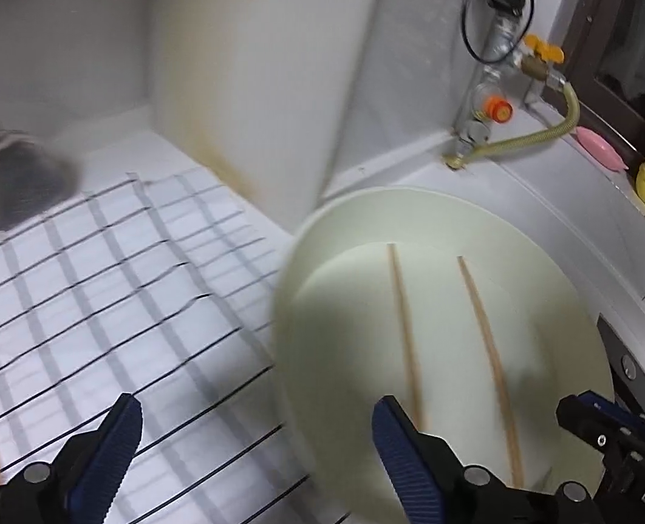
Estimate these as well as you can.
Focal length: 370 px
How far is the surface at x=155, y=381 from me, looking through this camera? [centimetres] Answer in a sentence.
The camera is separated from the surface at x=155, y=381 by 23 cm.
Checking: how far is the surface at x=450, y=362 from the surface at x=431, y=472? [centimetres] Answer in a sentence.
The segment joining the surface at x=450, y=362 and the surface at x=431, y=472 has a length of 22 cm.
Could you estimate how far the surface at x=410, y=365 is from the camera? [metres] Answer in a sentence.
The surface at x=410, y=365 has a depth from the camera of 0.27 m.
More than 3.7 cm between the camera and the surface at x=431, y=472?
Yes
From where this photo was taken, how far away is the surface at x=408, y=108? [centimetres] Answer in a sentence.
Seen from the camera, the surface at x=408, y=108 lies at a depth of 39 cm.
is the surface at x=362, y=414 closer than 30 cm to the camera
Yes
